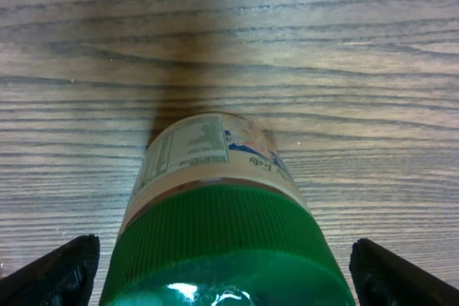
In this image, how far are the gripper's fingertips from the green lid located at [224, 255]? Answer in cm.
roughly 3.4 cm
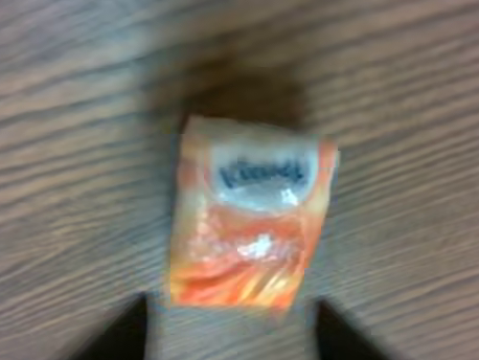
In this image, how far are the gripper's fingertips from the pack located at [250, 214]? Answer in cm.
roughly 2.8 cm
